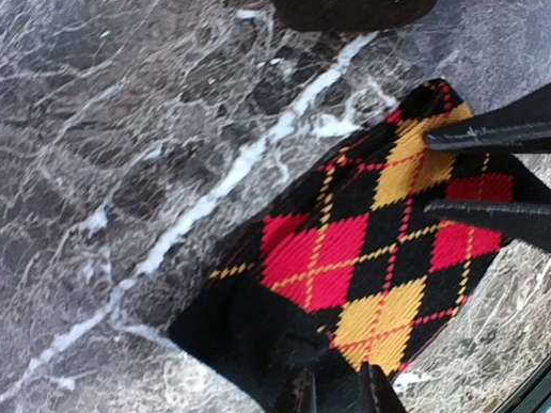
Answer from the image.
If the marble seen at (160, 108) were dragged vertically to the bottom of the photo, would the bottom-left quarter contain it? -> Yes
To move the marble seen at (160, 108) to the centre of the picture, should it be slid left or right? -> Right
